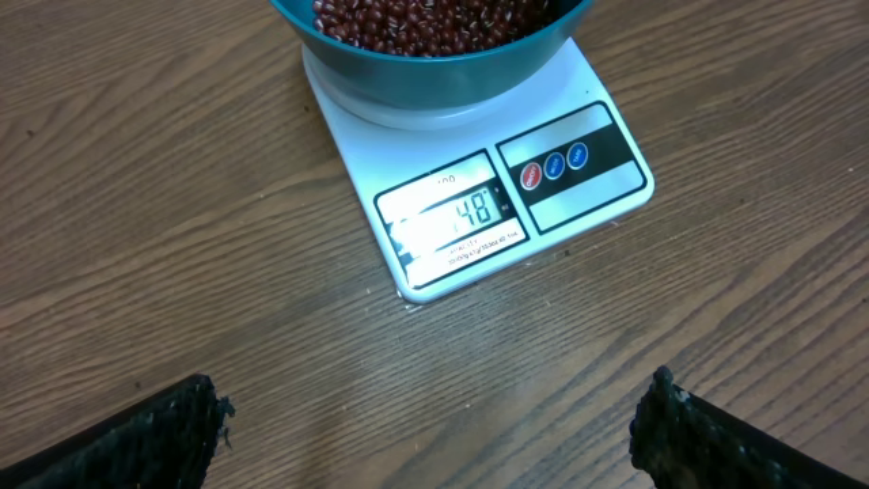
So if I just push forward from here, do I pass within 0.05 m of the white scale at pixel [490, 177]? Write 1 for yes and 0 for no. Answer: 1
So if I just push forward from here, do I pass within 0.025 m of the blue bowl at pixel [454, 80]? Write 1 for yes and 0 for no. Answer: 0
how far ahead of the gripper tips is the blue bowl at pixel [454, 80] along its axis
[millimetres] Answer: Still 120 mm.
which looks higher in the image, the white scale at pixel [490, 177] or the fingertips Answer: In the image, the white scale at pixel [490, 177] appears higher than the fingertips.
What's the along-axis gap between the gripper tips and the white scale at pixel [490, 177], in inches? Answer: 6.3 in in the pointing direction.
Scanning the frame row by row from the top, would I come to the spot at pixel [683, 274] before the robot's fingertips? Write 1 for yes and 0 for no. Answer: 1.
